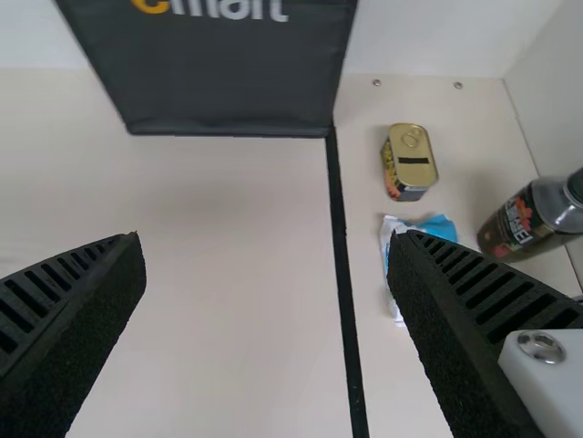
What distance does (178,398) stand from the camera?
37.6cm

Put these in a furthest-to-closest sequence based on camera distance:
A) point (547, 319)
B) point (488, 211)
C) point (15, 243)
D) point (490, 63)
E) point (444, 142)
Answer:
point (490, 63)
point (444, 142)
point (488, 211)
point (15, 243)
point (547, 319)

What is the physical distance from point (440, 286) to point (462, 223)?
44.4cm

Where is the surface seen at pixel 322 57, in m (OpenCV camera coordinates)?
(0.034, -0.184, 0.406)

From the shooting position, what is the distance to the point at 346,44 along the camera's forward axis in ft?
1.28

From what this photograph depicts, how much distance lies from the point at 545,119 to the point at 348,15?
0.35 meters

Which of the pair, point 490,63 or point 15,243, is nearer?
point 15,243

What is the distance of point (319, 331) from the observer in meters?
0.41

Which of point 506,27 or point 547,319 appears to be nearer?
point 547,319

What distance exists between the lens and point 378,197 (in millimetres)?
492

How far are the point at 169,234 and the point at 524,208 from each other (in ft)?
1.35

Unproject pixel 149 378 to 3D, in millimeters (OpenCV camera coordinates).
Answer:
(-153, 171, 382)

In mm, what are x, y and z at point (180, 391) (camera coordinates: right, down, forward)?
(-119, 184, 378)

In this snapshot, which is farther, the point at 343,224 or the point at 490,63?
the point at 490,63

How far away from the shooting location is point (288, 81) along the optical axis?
438 mm

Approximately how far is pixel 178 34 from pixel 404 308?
14.99 inches

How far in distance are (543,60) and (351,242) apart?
1.290 feet

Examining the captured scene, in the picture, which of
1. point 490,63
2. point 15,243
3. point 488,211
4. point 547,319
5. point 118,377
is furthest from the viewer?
point 490,63

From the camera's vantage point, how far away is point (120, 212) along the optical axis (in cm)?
46.0

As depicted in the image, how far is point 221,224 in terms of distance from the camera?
462 millimetres

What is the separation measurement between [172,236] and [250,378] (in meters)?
0.19

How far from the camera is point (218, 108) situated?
1.570 feet

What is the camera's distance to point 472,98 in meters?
0.58
